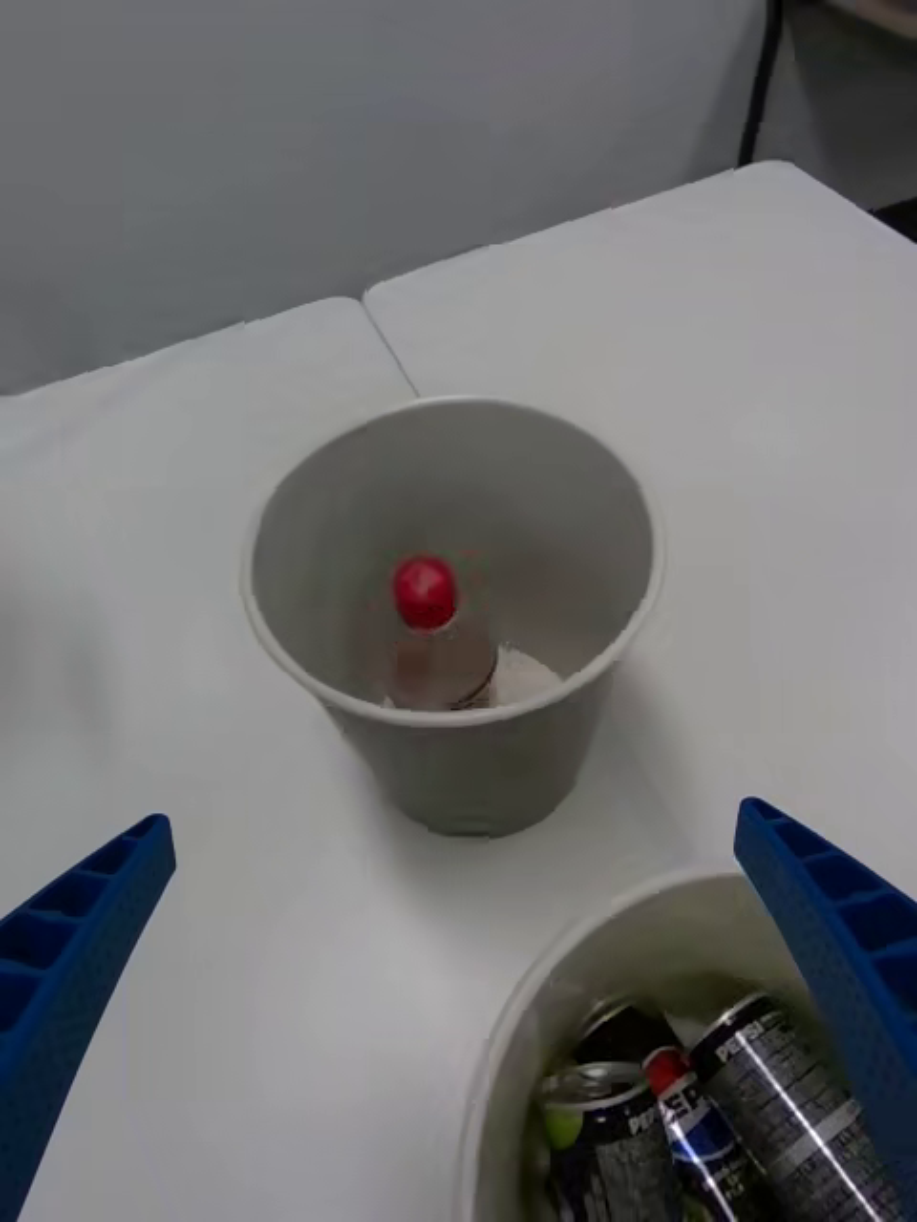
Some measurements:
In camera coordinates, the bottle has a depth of 37 cm.
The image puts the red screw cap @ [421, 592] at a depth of 35 cm.
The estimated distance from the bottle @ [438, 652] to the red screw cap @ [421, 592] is 4 cm.
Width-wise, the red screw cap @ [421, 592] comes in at 3 cm.
